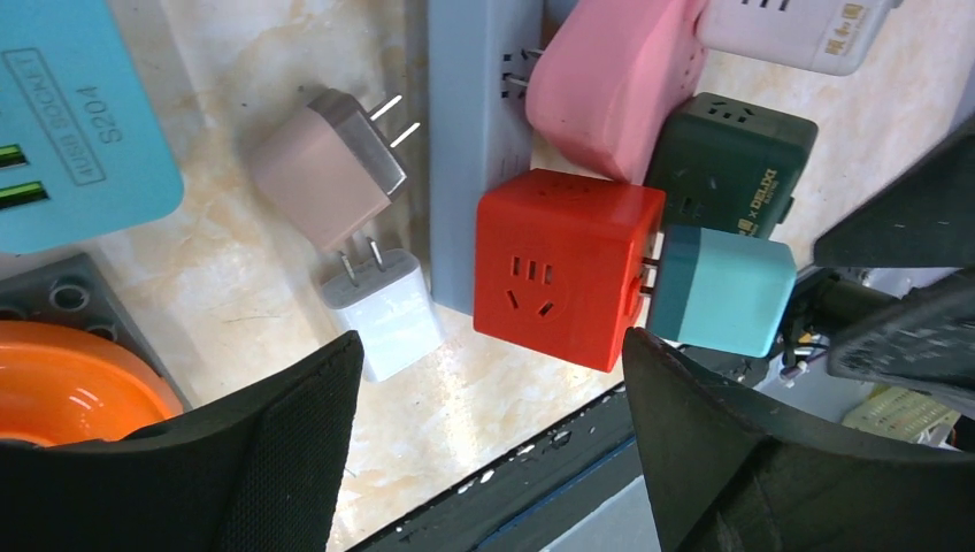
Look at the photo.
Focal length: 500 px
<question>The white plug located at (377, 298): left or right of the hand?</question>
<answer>left</answer>
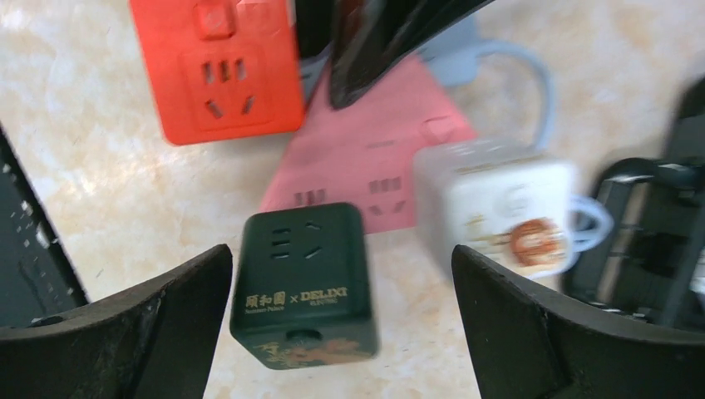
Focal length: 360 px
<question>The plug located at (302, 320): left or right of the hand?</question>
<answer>left</answer>
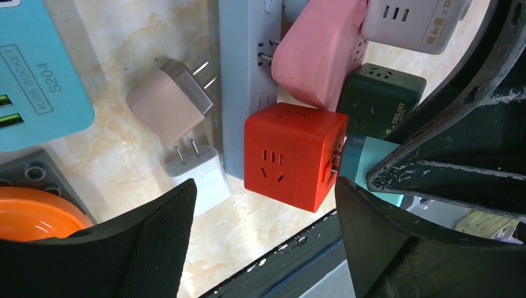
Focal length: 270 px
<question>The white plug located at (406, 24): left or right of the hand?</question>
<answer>right</answer>
